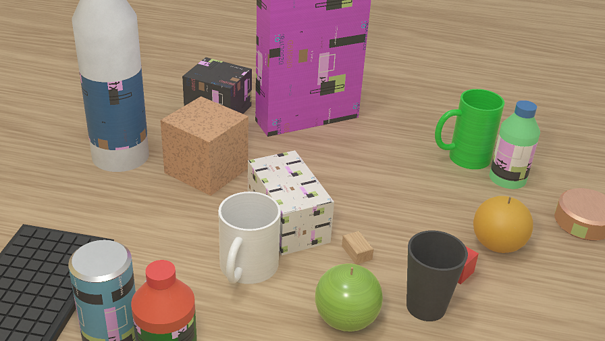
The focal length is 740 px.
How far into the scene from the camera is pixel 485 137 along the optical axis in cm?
113.9

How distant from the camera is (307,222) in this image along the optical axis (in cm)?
97.1

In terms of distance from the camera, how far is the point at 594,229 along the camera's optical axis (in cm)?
102.7

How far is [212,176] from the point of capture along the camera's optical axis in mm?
1068

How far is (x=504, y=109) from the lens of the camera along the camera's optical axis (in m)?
1.33

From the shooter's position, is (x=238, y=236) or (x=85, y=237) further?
(x=85, y=237)

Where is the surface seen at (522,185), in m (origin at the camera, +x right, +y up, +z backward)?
(0.340, -0.024, -1.138)

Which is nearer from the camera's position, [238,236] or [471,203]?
[238,236]

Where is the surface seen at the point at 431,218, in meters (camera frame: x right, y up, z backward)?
(0.188, -0.069, -1.068)

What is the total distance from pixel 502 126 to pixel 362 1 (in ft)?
0.95

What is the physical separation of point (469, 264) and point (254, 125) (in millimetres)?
464

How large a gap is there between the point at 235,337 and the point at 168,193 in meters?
0.29

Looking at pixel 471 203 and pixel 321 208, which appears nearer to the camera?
pixel 321 208

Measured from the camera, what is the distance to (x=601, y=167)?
1195mm

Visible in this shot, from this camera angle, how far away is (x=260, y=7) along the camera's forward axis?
112.6cm

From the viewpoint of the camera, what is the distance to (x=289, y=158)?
1.05 metres

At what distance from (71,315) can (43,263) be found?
9.1 cm
